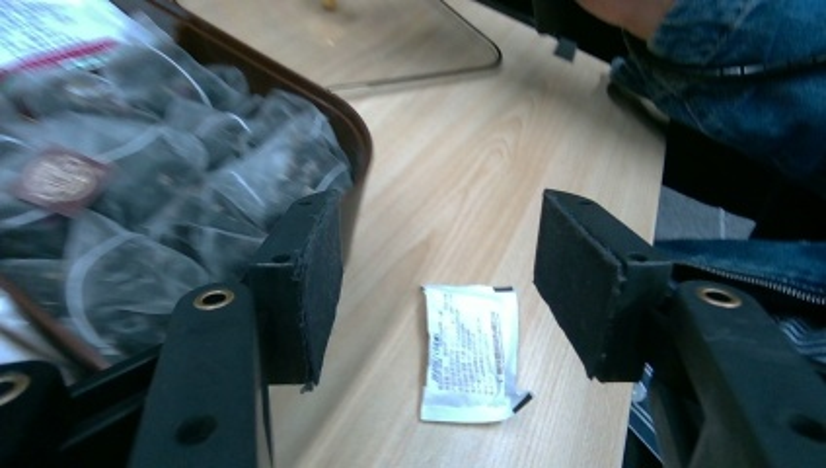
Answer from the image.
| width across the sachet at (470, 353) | 1.7 in |
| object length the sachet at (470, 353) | 2.6 in |
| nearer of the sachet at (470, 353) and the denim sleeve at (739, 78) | The sachet |
